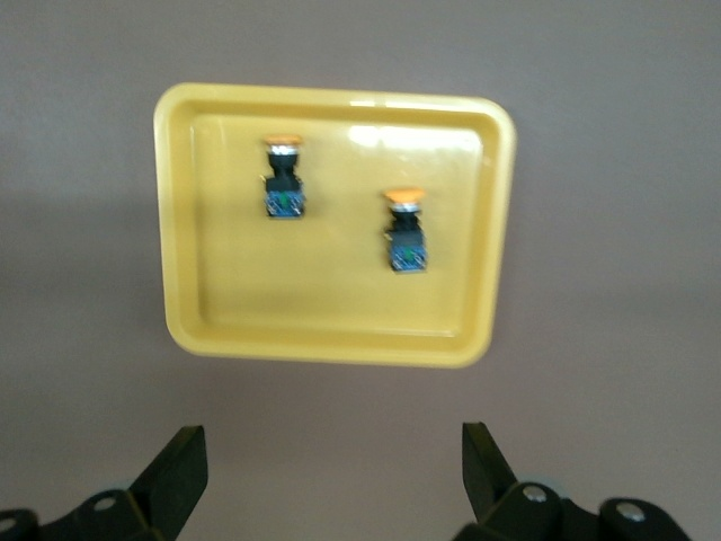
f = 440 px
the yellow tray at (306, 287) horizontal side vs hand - left
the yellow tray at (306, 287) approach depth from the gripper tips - 30.2 centimeters
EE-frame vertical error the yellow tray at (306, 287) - 0.8 centimeters up
